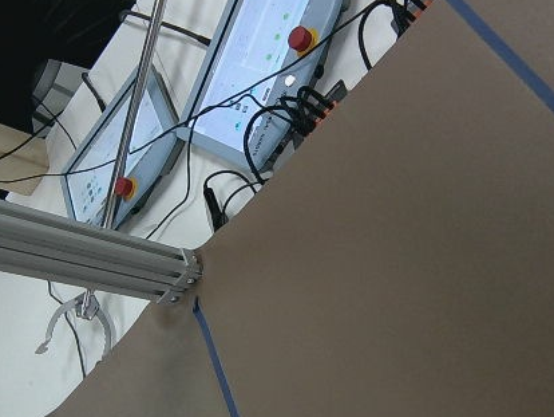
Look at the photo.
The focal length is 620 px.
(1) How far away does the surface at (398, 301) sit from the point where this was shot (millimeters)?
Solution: 507
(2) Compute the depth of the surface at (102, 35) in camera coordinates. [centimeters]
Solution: 150.7
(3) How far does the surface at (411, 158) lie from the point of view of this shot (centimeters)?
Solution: 53.5
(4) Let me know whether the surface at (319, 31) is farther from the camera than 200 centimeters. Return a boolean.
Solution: false
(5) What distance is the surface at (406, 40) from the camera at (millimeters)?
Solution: 572
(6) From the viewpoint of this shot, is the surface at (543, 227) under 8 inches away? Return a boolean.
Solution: false
